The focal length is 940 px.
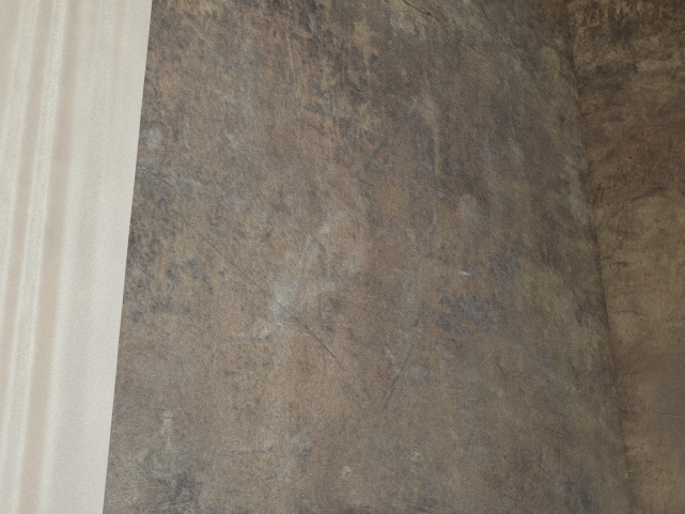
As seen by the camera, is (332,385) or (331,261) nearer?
(332,385)

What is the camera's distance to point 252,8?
5.84 m

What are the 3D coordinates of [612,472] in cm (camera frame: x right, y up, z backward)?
(183, -146, -636)

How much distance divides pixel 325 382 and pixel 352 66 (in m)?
2.26

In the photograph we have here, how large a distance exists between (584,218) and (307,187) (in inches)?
110

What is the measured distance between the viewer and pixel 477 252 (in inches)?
249

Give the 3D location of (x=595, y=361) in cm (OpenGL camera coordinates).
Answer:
(179, -75, -674)

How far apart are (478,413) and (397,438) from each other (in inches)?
29.4

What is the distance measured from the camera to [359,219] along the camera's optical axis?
5702 millimetres

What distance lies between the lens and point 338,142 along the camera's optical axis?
5857mm

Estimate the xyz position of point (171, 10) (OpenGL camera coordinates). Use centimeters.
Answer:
(-96, 137, -538)

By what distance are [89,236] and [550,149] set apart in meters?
4.31

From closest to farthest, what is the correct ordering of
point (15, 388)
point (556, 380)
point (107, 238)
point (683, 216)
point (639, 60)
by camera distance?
point (15, 388)
point (107, 238)
point (556, 380)
point (683, 216)
point (639, 60)

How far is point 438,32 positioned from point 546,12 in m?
1.64

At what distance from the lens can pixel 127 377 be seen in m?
4.22

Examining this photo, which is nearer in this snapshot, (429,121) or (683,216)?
(429,121)

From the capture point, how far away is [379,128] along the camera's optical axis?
6180 millimetres

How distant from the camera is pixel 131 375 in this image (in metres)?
4.24

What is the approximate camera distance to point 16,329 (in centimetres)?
378

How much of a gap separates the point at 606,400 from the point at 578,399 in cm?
32

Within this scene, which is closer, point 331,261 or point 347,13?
point 331,261

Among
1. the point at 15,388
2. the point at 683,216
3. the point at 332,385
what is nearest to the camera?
the point at 15,388

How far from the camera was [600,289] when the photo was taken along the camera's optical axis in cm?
715
